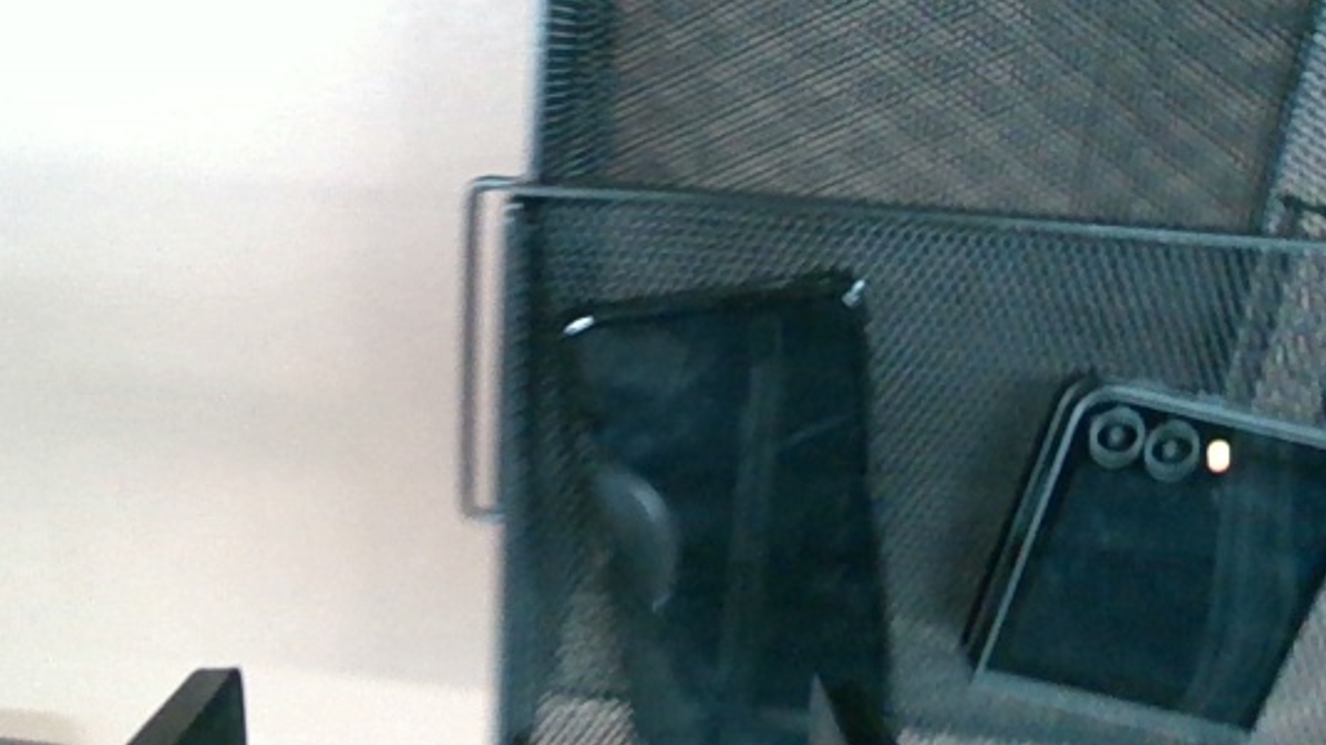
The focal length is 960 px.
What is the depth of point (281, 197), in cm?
37.1
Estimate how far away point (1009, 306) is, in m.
0.23
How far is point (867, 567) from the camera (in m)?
0.25
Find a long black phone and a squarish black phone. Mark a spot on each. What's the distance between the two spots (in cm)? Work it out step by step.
Long black phone: at (733, 545), depth ≈ 24.5 cm
Squarish black phone: at (1168, 555), depth ≈ 22.9 cm
Difference in the image plane ≈ 10.2 cm
Depth difference = 24.5 - 22.9 = 1.6 cm
Straight-line distance = √(difference in the image plane² + depth difference²) = √(10.2² + 1.6²) = 10.3 cm
